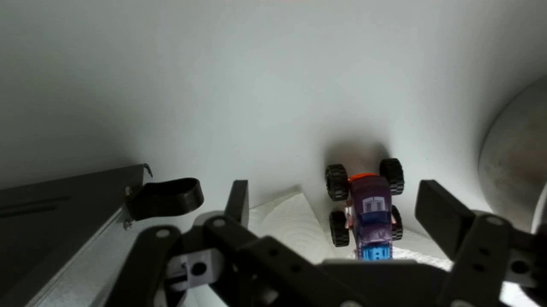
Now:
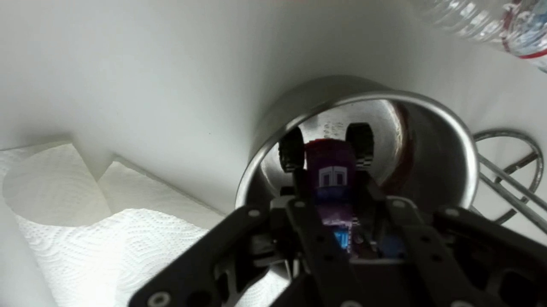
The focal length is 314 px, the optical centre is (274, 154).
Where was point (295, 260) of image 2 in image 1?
on the gripper
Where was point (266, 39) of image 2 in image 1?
[490, 46]
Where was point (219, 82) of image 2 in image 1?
[441, 102]
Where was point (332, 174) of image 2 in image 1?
moved
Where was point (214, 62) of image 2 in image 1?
[435, 83]
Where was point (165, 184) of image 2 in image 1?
hidden
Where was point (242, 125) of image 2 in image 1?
[465, 142]
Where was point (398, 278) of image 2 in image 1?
on the gripper
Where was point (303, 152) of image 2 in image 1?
moved
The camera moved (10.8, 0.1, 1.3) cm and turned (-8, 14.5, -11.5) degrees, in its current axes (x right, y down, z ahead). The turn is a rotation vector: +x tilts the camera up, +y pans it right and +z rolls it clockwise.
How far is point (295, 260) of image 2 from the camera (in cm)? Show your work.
Same point in image 1: it moves with the camera, so can't triangulate
Depth ~ 10.5 cm
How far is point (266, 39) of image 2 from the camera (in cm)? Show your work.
Same point in image 1: (490, 46)
Lens distortion: small
With the camera's turn undone = (490, 46) rotated by (8, -14.5, 11.5) degrees = (414, 48)
Shift in x = 414 - 266 = 148 px
Pixels from centre = 414 - 274 = 140 px
Depth = (focal length * move right - pixels from centre * move ahead) / shift = (314 * 10.8 - 140 * 1.3) / 148 = (3391.2 - 182) / 148 = 3209.2 / 148 = 21.7 cm
